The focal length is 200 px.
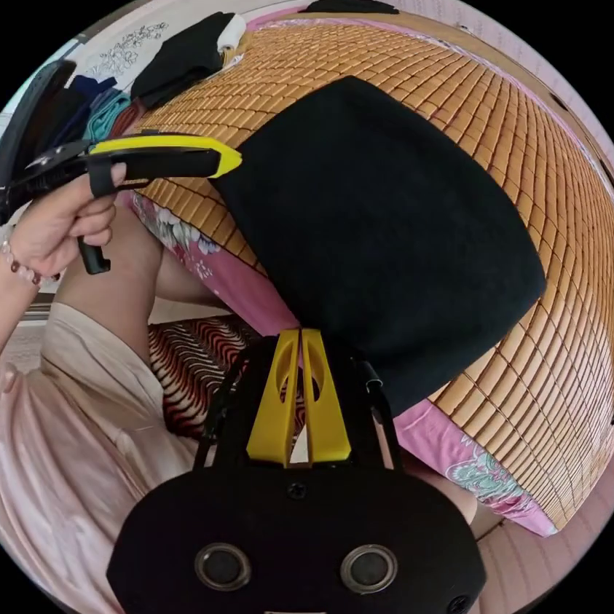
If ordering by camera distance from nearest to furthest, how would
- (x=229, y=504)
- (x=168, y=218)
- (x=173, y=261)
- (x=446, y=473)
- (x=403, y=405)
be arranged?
(x=229, y=504) < (x=403, y=405) < (x=446, y=473) < (x=168, y=218) < (x=173, y=261)

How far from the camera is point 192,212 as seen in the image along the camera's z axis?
258 millimetres

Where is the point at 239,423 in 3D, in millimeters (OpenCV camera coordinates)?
(-24, 40, 62)

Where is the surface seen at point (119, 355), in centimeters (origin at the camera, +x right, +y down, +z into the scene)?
(-26.6, 6.1, 21.0)

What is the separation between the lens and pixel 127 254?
296 millimetres

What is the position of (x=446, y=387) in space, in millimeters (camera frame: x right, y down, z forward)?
(150, 81, 178)

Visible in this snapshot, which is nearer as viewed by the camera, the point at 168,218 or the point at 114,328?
the point at 114,328

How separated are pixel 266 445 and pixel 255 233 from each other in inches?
7.41

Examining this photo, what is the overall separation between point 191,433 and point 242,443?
0.261 meters

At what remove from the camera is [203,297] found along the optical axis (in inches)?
21.70

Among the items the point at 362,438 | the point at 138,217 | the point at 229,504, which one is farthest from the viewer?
the point at 138,217

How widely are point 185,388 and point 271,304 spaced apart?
0.188 metres

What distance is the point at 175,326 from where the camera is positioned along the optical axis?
0.355 meters

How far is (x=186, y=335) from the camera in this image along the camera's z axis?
34.7cm

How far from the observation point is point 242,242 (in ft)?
0.772

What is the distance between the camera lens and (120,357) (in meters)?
0.210

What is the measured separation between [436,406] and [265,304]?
229 millimetres

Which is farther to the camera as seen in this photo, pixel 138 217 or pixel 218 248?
pixel 138 217

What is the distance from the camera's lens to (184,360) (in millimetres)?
295

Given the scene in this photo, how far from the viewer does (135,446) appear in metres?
0.143

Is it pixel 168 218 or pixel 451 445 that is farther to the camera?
pixel 168 218

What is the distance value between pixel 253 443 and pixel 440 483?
1.110ft

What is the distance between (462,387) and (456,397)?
0.013 metres
